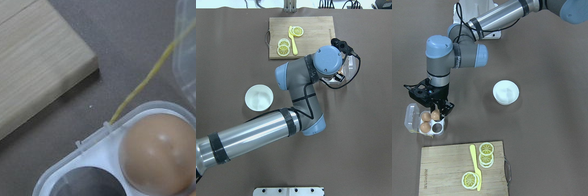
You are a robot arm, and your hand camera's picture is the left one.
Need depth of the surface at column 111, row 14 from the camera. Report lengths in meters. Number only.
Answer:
0.278
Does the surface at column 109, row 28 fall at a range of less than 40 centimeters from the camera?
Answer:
yes
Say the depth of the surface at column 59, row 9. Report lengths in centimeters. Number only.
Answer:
28.3
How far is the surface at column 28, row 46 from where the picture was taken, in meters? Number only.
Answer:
0.253
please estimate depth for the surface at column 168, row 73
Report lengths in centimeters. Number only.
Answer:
25.6
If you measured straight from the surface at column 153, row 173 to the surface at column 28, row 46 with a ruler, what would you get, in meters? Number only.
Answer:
0.125
